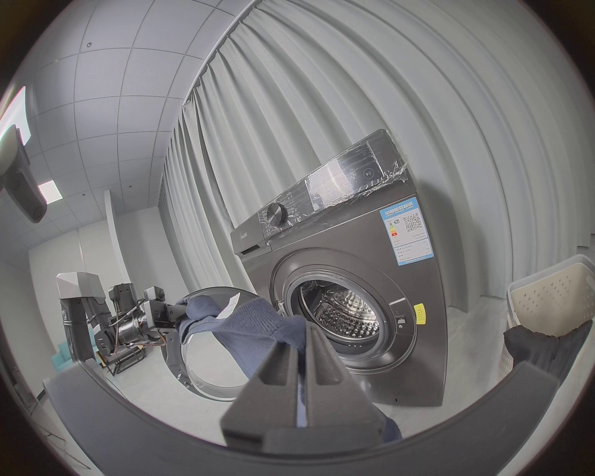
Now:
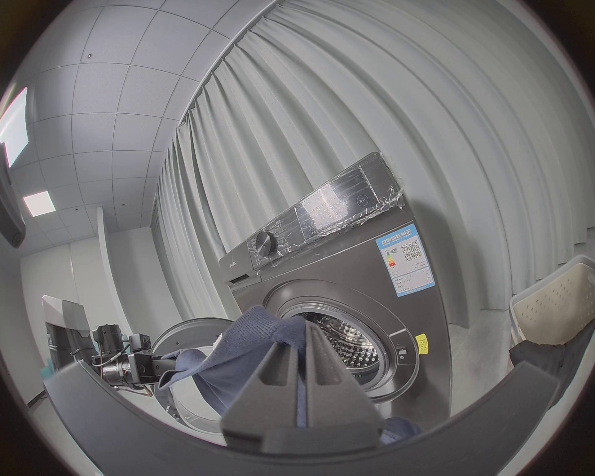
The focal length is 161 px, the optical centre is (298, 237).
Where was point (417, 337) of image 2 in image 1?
[416, 307]
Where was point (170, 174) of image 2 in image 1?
[177, 153]
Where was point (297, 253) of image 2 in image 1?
[307, 223]
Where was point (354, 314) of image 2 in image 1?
[358, 281]
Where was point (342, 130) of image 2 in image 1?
[352, 108]
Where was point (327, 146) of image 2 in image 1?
[336, 123]
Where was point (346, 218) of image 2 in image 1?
[353, 190]
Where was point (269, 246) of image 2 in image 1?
[279, 217]
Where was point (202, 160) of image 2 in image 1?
[209, 138]
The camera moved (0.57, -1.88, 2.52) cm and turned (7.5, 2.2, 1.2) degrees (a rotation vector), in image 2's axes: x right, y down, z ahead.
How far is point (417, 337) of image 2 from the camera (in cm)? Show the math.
Match in image 1: (416, 307)
Lens distortion: too large to triangulate
Depth ~ 22.9 cm
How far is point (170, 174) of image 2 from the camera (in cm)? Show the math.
Match in image 1: (177, 153)
Lens distortion: too large to triangulate
Depth ~ 161.6 cm
